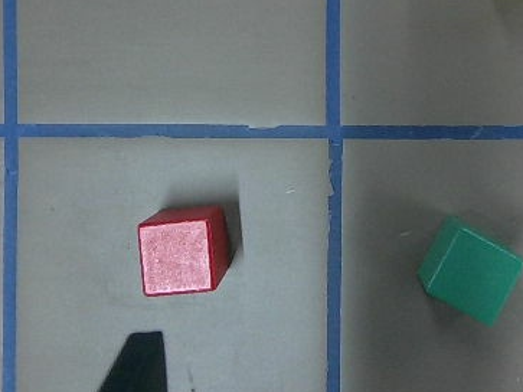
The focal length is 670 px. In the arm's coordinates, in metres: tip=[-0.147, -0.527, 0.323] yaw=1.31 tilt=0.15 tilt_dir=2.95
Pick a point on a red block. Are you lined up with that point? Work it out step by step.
Red block: pixel (185, 248)
Spot straight below the gripper: (338, 199)
Gap right in the picture ≈ -0.102 m
Gap up in the picture ≈ -0.025 m
Picture right, in the arm's axes = (cos(yaw), sin(yaw)) = (cos(1.31), sin(1.31)) = (0.258, 0.966)
Picture up, in the arm's axes = (-sin(yaw), cos(yaw)) = (-0.966, 0.258)
Move = gap right × picture right + gap up × picture up = -0.102 × (0.258, 0.966) + (-0.025) × (-0.966, 0.258) = (-0.002, -0.105) m
Target = tip + move = (-0.147, -0.527) + (-0.002, -0.105) = (-0.149, -0.632) m
Length of the move = √((-0.002)² + (-0.105)²) = 0.105 m
Lined up (within 0.02 m)? 0.105 ≥ 0.02, so no
